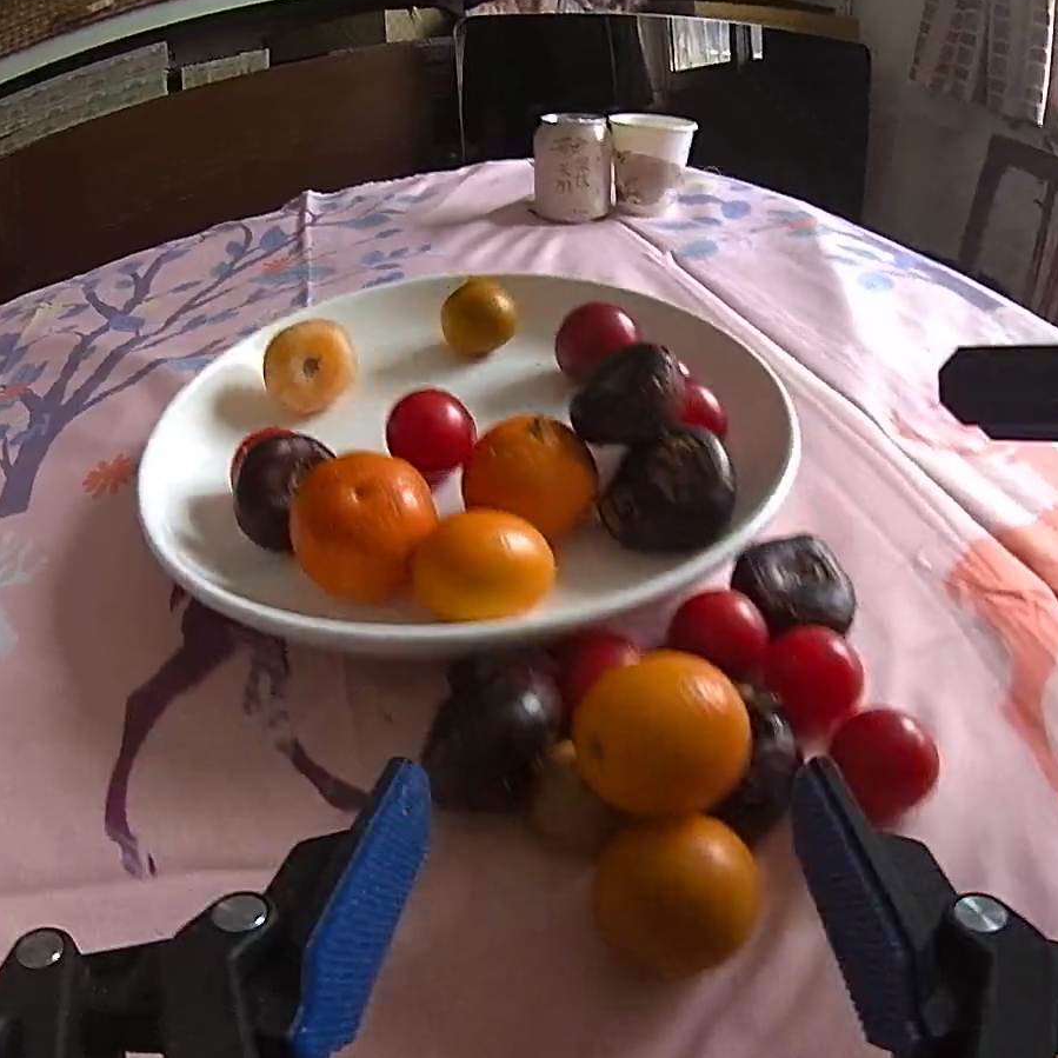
<question>Looking at this photo, is the can or the yellow fruit at (478,314) farther from where the picture was taken?</question>
<answer>can</answer>
<question>Looking at this photo, is the orange at (661,733) or the white plate farther from where the picture was taken?</question>
<answer>white plate</answer>
<question>How far does the white plate at (184,494) sit from the can at (570,144) (mm)? Number only.</question>
<answer>432</answer>
<question>Grasp planning: width of the orange at (661,733) (mm)? Number only.</question>
<answer>38</answer>
